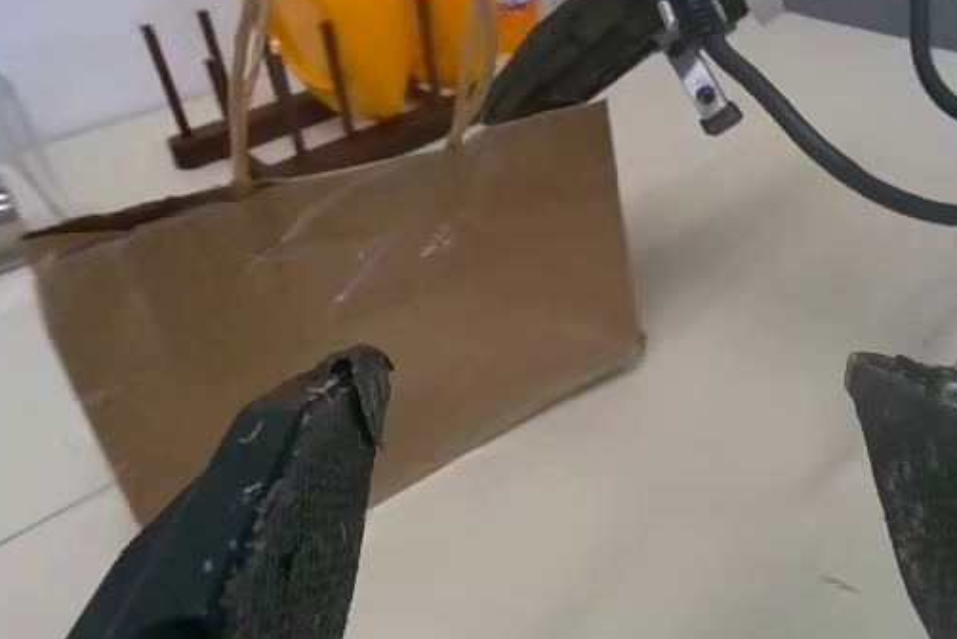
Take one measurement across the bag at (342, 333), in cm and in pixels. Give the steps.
Physical size ≈ 20.3 cm
Edge pixels: (76, 393), (630, 269)
Apparent size = √((630 - 76)² + (393 - 269)²) = 568 px
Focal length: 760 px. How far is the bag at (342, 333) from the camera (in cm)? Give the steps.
Distance = focal length · physical size / apparent size = 760 · 20.3 / 568 = 27.2 cm
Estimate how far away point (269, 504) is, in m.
0.07
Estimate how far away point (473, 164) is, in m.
0.27
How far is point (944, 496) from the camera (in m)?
0.08
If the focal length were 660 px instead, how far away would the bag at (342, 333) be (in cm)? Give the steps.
Distance = focal length · physical size / apparent size = 660 · 20.3 / 568 = 23.6 cm
